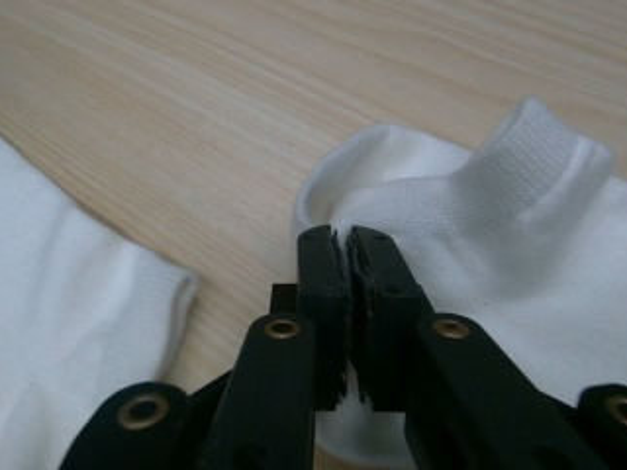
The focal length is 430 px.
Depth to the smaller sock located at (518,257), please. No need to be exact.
0.10 m
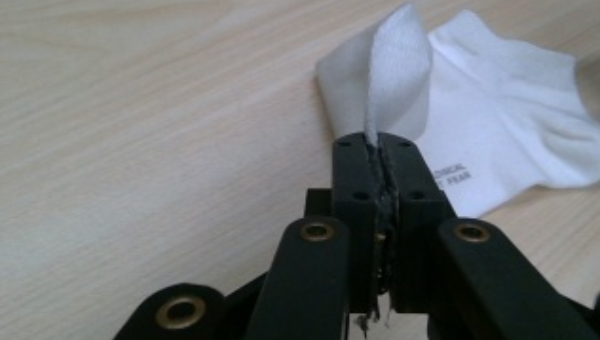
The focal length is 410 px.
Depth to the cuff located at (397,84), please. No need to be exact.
0.11 m
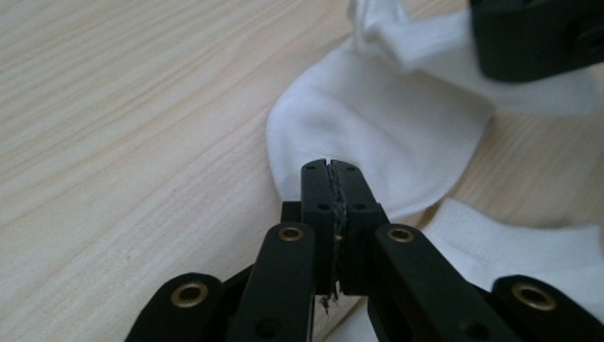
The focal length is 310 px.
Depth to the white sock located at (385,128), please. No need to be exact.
0.12 m
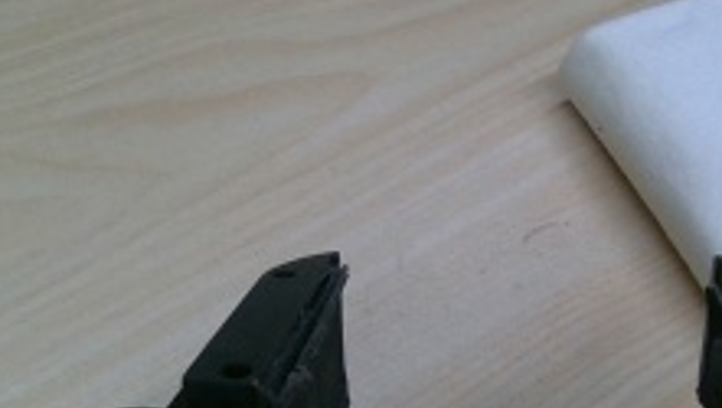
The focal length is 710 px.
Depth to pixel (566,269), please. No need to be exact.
0.15 m
